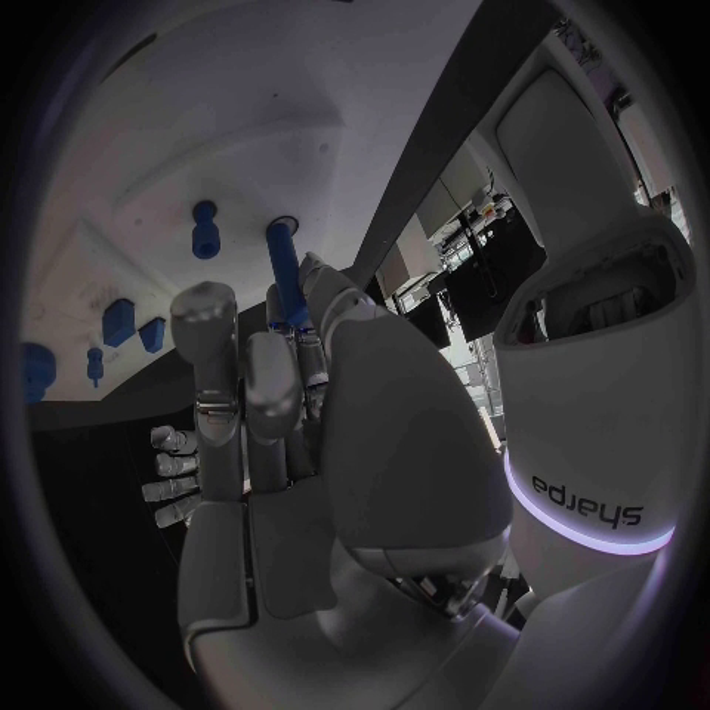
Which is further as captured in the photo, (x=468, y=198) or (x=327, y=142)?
(x=468, y=198)

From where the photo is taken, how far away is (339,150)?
8.3 cm

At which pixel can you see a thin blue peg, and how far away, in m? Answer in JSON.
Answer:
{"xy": [283, 272], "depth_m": 0.104}

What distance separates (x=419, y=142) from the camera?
101 millimetres

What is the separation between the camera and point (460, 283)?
3.354 feet

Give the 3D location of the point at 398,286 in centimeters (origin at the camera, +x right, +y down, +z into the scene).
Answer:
(34.6, -39.2, 137.5)

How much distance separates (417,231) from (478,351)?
2.61 metres

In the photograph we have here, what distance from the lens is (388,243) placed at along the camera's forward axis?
23.4cm

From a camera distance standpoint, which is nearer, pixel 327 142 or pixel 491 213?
pixel 327 142

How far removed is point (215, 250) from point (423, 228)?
3.532 feet

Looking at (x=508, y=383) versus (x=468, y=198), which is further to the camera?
(x=468, y=198)

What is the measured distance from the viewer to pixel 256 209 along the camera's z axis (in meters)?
0.09

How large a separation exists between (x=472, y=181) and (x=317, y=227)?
0.91m

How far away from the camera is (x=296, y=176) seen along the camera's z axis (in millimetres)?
85

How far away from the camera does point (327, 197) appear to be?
111 mm

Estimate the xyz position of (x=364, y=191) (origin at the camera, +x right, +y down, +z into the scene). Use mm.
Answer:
(10, -94, 126)

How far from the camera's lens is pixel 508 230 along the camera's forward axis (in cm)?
72.8

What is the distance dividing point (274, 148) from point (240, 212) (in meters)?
0.03
